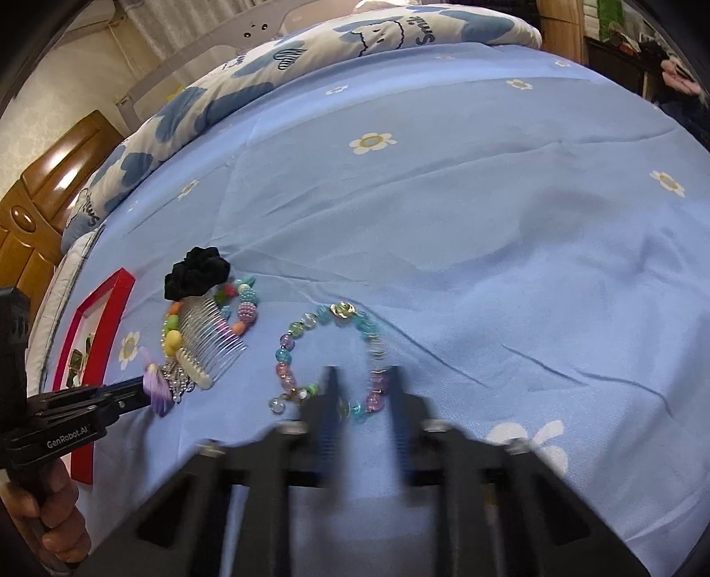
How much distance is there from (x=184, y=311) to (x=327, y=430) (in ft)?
0.496

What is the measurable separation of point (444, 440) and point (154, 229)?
1.579 ft

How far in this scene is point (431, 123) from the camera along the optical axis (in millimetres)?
248

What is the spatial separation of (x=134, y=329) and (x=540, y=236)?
370 millimetres

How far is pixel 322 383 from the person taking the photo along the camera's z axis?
13.2 cm

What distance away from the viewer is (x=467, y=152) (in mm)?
202

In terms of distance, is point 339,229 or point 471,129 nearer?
point 339,229

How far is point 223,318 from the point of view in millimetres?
170

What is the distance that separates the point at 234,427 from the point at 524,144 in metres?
0.321

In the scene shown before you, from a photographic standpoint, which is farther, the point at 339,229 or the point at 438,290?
the point at 339,229

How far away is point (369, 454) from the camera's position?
4.16 inches

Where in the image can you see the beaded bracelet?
(327, 354)

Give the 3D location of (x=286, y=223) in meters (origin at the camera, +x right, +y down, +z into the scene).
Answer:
(-0.062, -0.068, 0.216)

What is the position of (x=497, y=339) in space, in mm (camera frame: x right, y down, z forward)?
(63, 16, 115)

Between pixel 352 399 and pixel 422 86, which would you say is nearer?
pixel 352 399

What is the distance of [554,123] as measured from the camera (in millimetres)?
202

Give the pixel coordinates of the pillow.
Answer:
(385, 31)

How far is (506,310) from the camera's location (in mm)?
122

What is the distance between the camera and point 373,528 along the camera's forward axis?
8.5cm
